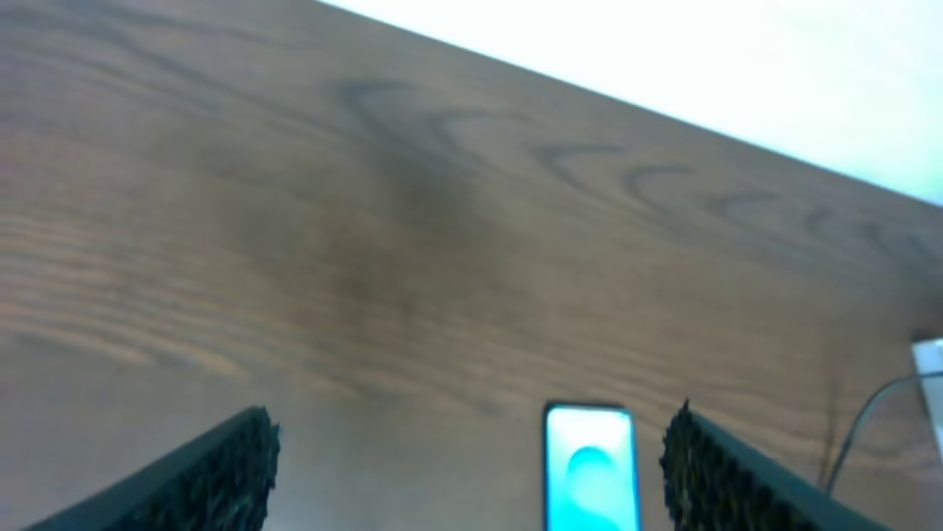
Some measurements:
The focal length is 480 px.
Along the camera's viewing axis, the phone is 14.0 in out.
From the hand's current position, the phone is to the right.
